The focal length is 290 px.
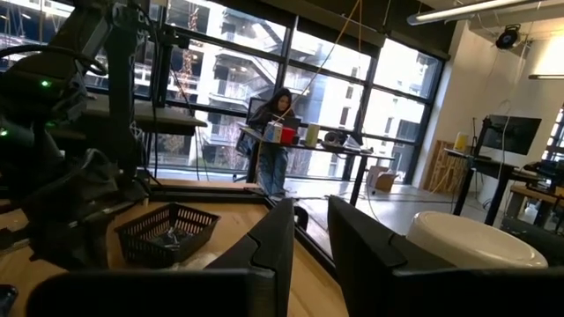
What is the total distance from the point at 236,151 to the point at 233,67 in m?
1.01

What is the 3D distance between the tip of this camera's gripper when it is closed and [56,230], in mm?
315

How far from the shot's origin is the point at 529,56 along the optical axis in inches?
166.56

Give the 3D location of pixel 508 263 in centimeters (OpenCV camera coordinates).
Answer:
(16.1, 7.7, 20.8)

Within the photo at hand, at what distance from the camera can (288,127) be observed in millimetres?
2562

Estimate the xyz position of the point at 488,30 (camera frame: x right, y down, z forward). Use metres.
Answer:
(2.978, -1.903, 4.203)

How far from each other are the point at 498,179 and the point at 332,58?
2.43m

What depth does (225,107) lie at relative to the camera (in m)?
3.49

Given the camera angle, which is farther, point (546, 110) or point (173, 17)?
point (546, 110)

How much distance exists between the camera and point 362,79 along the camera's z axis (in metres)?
4.16

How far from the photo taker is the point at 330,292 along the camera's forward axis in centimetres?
47.9

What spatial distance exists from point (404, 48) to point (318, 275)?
4.53 meters

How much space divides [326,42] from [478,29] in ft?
7.73

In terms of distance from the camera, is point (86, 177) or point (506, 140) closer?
point (86, 177)

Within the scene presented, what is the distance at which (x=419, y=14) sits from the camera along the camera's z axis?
3642 mm

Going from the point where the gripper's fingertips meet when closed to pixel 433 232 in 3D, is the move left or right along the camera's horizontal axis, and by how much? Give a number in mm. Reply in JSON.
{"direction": "right", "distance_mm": 115}

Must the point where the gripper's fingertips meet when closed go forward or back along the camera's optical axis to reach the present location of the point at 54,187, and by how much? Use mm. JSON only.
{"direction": "forward", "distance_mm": 177}

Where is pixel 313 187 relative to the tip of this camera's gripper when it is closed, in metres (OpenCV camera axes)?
(0.337, 0.383, 3.804)

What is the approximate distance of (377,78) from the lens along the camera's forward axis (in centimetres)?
424.5

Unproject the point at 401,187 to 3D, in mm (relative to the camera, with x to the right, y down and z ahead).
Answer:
(2018, 508, 5078)

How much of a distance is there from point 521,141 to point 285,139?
223.3cm

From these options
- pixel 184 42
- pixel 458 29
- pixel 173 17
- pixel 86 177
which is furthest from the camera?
pixel 458 29

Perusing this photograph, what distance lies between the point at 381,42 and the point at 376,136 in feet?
4.53

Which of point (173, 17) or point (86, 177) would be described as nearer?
point (86, 177)

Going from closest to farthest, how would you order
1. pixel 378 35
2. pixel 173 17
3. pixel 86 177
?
pixel 86 177 < pixel 173 17 < pixel 378 35

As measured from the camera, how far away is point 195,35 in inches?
126.46

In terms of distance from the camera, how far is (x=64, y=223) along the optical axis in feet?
0.98
